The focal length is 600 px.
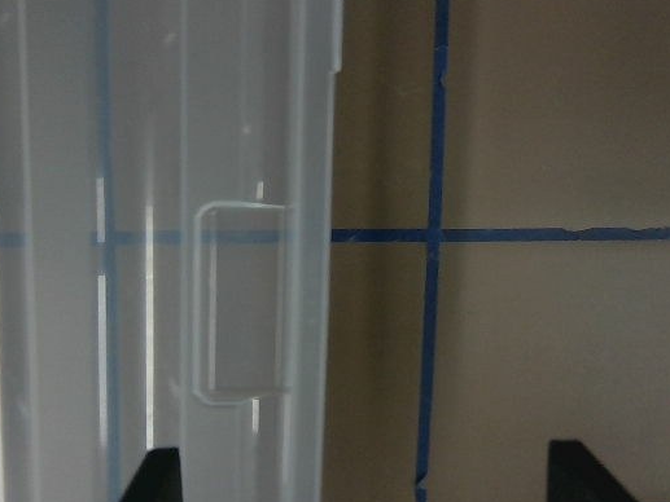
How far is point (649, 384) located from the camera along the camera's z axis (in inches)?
19.76

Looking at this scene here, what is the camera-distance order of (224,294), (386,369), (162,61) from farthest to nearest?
(386,369) → (224,294) → (162,61)

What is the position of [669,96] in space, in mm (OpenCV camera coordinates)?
(254, -118, 463)

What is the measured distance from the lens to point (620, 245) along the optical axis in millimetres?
478

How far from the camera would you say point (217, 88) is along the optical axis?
1.356ft

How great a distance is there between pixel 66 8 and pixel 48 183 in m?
0.117

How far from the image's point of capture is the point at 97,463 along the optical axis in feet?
1.459

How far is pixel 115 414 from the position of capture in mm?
441

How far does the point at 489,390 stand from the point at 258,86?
0.960 ft

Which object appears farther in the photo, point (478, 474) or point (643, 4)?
point (478, 474)

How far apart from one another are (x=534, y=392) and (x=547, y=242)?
121 millimetres

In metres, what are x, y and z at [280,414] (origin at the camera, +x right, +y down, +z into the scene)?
(-0.042, 0.125, 0.460)

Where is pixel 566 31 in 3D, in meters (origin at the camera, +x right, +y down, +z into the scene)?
(0.170, -0.161, 0.443)

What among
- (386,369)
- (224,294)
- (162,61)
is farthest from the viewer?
(386,369)

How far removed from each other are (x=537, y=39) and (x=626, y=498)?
0.391 metres

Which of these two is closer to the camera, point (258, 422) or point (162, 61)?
point (162, 61)

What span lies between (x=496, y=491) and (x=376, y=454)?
0.107 m

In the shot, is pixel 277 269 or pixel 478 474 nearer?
pixel 277 269

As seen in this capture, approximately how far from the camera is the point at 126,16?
1.301 ft

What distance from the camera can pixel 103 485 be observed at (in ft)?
1.471

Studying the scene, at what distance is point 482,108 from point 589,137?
87mm

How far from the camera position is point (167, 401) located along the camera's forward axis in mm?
445

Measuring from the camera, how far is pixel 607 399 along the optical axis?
499 millimetres
